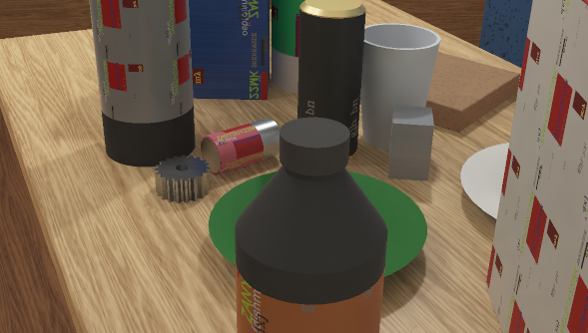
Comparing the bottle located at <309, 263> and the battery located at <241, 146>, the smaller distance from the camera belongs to the bottle.
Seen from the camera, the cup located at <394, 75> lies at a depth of 601 mm.
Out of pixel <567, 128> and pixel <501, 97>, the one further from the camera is pixel <501, 97>.
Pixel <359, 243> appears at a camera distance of 308 mm.
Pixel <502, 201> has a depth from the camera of 436 mm.
